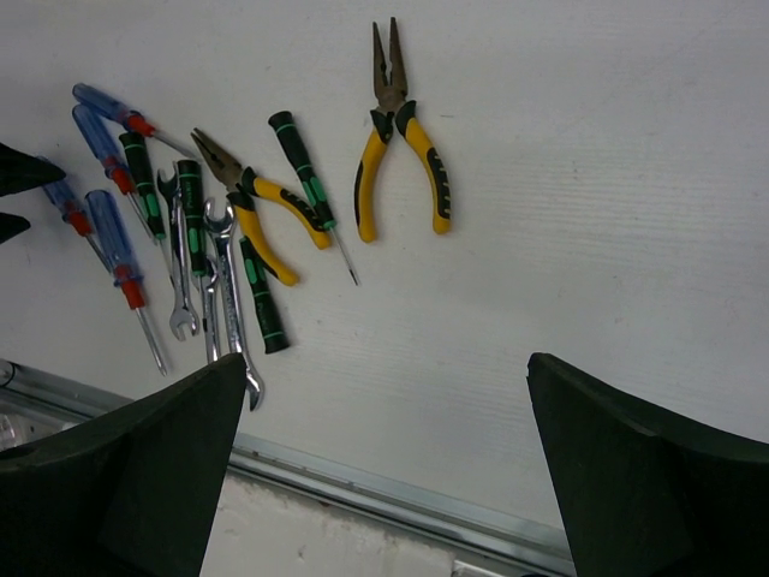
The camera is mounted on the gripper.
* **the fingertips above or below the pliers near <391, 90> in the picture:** below
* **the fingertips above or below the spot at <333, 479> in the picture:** above
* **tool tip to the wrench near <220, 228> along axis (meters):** 0.228
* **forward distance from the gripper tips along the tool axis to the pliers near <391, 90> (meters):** 0.249
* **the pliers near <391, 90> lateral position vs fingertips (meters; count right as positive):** 0.005
